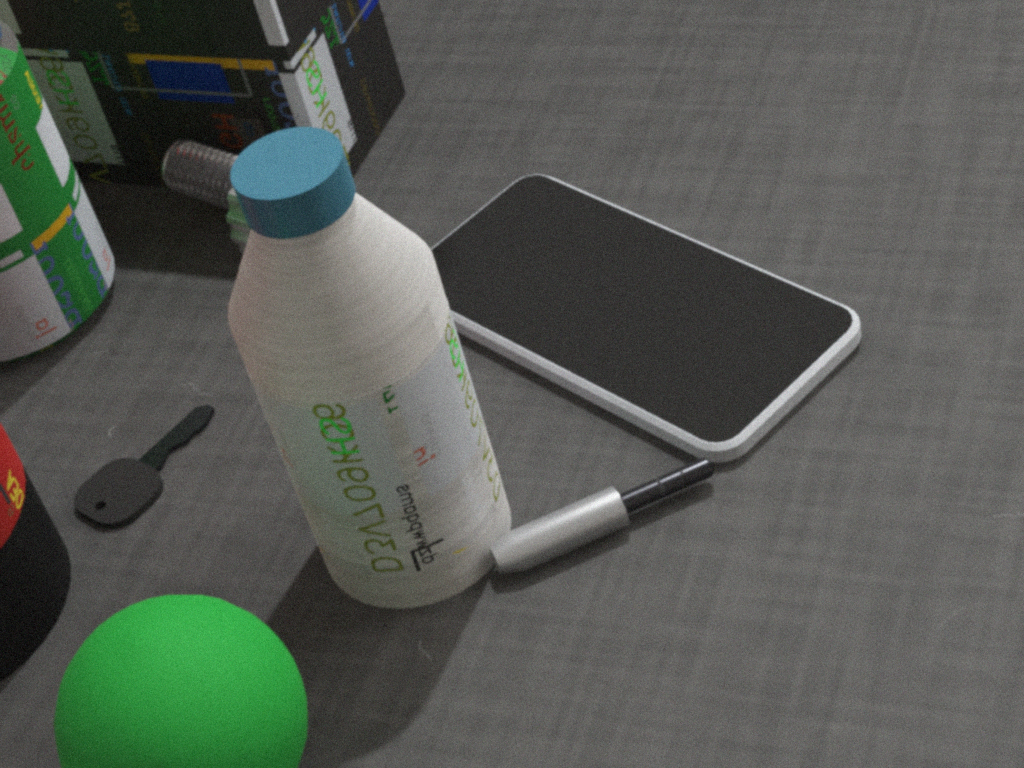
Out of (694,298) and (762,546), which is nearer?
(762,546)

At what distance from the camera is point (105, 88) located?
74.7 cm

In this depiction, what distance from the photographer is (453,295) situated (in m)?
0.681

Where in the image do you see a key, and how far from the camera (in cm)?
(135, 477), 65.6 cm

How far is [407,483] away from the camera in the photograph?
1.840ft

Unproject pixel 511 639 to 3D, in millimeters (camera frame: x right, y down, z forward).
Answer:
(0, 73, 578)

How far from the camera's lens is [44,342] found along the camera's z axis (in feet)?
2.327

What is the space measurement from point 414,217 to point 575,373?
0.393ft

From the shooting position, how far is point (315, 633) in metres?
0.595

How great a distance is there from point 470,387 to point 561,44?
259mm

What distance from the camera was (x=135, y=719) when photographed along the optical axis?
1.658ft

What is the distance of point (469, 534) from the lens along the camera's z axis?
1.921ft

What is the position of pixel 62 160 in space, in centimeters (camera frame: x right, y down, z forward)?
(-15.6, -7.7, 69.7)

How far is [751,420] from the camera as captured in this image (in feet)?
2.002

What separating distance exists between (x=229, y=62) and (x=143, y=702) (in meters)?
0.285

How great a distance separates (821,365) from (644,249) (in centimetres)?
8.5

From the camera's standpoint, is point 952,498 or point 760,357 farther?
point 760,357

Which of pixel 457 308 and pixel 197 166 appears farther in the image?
pixel 197 166

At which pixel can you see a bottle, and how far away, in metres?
(362,378), 0.533 metres
